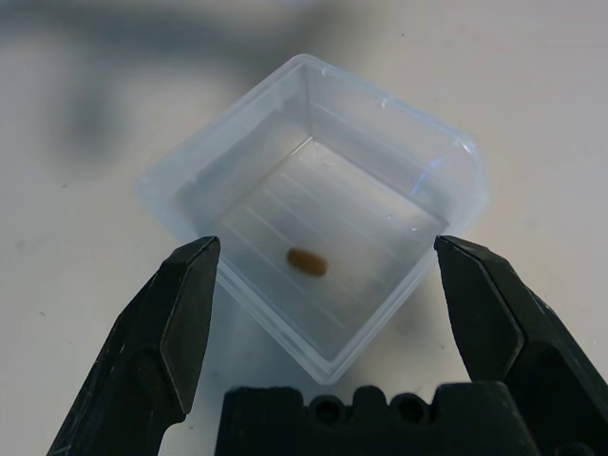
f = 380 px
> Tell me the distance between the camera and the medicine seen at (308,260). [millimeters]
175 millimeters.
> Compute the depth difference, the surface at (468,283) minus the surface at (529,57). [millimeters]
-114 millimeters.
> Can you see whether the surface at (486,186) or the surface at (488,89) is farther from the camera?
The surface at (488,89).
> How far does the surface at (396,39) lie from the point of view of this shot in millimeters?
241 millimeters.
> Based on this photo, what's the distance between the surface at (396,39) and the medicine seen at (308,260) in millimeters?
163 millimeters.
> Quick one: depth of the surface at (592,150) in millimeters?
179 millimeters.
